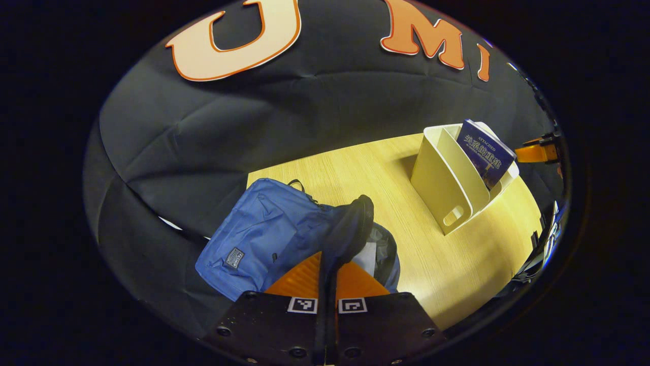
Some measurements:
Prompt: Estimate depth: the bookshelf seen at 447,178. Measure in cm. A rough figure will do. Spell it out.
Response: twenty-eight centimetres

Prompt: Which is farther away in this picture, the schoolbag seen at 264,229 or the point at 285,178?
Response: the point at 285,178

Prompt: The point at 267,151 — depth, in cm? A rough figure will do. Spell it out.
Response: fifty-one centimetres

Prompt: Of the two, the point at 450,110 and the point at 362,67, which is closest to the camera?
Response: the point at 362,67

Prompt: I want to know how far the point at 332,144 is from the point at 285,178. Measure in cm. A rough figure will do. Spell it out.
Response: twenty-two centimetres

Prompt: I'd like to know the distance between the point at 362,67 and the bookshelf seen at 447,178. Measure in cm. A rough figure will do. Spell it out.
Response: thirty-five centimetres

